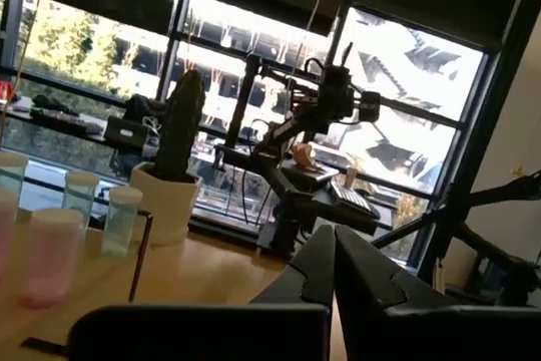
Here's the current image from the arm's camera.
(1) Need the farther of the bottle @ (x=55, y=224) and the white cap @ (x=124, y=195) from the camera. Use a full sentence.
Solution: In this photo, of the bottle @ (x=55, y=224) and the white cap @ (x=124, y=195), the more distant one is the white cap.
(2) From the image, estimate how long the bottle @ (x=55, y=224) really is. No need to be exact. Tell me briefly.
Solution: At its longest, the bottle @ (x=55, y=224) measures roughly 7 cm.
